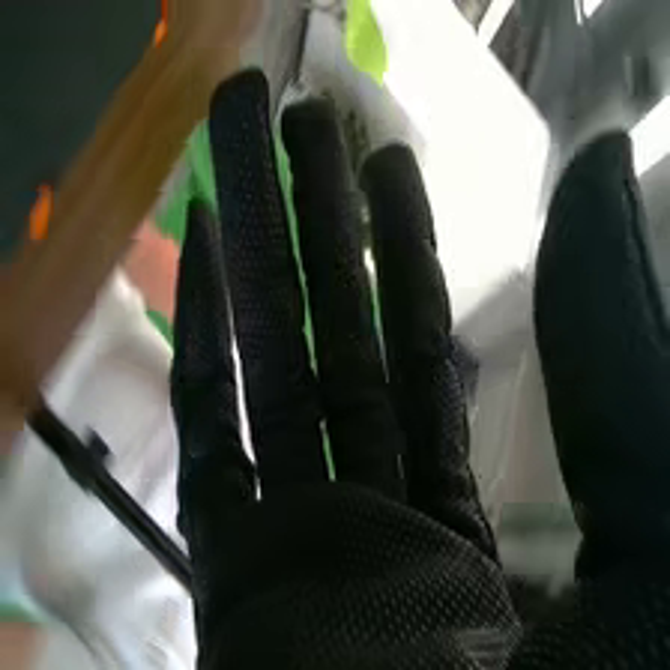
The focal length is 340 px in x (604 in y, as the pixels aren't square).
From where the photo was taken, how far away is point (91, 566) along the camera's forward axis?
0.620m

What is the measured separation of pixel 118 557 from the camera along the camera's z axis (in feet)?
2.089

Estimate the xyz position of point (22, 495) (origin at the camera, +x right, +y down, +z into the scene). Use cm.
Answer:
(-53.6, 15.5, 56.9)

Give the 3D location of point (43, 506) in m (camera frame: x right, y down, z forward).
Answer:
(-0.513, 0.171, 0.583)

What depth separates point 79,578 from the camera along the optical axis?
615mm

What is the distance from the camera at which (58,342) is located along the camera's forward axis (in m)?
0.382

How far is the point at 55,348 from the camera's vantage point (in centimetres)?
38.2

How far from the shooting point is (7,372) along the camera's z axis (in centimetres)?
32.5

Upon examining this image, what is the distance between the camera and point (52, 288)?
0.344 metres

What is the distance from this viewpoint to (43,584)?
23.48 inches

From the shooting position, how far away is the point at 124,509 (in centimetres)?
39.0

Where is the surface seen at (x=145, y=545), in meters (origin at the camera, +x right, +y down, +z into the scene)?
(-0.227, 0.141, 0.394)
